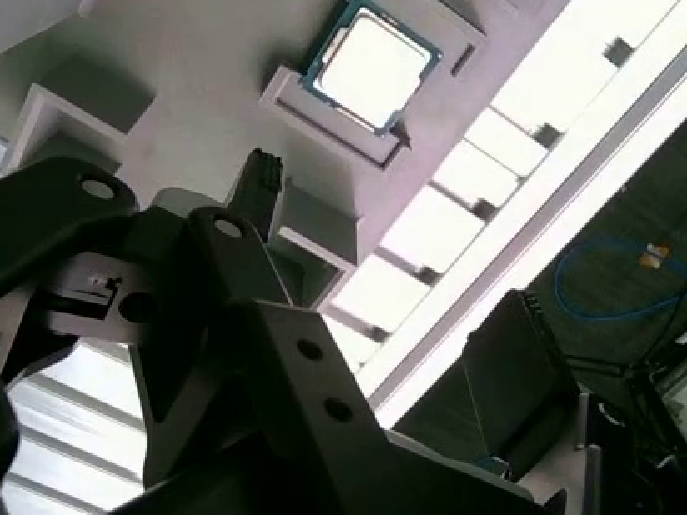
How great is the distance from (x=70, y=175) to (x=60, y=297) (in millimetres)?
20

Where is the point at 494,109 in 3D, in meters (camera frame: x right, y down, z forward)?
(0.060, -0.059, 0.266)

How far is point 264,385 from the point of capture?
8.5 cm

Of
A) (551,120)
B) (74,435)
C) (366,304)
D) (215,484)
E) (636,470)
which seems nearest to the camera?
(215,484)

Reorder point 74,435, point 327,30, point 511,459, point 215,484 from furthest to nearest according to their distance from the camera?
point 74,435 > point 327,30 > point 511,459 > point 215,484

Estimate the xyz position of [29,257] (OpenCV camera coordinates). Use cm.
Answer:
(-4.2, 0.0, 8.7)

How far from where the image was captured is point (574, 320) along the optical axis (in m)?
1.369

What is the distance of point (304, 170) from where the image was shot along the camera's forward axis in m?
0.271

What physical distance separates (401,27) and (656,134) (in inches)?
4.63

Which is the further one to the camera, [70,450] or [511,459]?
[70,450]

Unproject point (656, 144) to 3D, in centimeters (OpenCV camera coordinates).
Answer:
(12.8, -4.6, 27.2)

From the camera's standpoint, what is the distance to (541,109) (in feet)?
0.872

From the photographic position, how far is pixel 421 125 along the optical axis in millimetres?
262

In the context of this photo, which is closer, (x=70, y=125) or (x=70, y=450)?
(x=70, y=125)

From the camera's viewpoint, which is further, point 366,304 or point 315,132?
point 366,304

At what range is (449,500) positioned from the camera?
79mm

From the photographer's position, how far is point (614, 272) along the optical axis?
1.309 meters

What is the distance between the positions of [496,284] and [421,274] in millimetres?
35

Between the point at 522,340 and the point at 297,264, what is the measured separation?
0.514 ft

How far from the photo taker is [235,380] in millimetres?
92

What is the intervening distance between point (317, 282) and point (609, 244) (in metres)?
1.140

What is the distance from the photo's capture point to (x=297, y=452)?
76mm

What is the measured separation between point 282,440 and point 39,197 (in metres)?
0.053
